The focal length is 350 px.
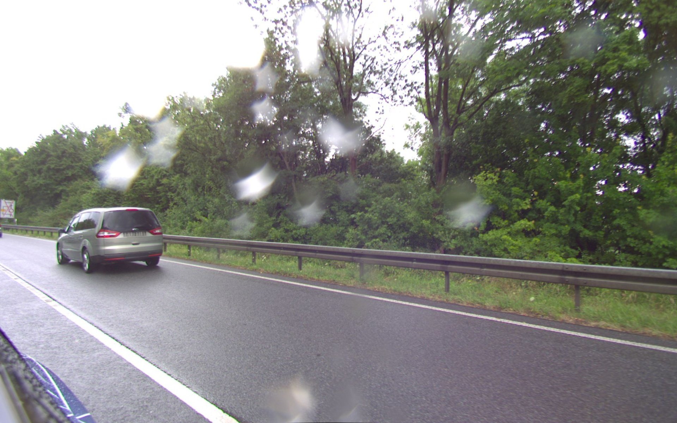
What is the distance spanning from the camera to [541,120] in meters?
9.10

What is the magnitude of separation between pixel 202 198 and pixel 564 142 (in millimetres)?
16641

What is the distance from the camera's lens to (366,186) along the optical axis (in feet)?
41.4

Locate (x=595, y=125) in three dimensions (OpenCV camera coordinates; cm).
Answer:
(617, -195, 829)

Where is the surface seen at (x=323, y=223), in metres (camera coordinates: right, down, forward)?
(-0.35, 0.47, 12.79)

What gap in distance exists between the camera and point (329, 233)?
11808 mm

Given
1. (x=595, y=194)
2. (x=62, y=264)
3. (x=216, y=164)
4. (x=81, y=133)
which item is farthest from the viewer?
(x=81, y=133)

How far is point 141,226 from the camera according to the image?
856 cm

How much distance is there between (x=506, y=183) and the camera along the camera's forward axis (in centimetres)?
1031

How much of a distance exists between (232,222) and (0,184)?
165 ft

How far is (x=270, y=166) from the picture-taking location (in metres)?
14.9

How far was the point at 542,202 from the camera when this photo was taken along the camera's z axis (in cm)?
808

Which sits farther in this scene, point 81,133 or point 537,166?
point 81,133

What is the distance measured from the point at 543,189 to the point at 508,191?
52.3 inches

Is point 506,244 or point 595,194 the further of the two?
point 506,244

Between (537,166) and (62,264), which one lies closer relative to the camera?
(537,166)

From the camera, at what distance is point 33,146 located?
37.3 m

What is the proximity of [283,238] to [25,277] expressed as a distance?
297 inches

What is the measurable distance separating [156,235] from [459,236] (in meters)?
7.69

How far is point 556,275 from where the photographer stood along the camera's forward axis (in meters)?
5.24

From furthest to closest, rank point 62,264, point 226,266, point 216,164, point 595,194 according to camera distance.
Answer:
1. point 216,164
2. point 62,264
3. point 226,266
4. point 595,194

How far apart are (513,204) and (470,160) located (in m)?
3.17

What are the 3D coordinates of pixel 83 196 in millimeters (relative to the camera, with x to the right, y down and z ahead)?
(-23336, -1256, 32850)
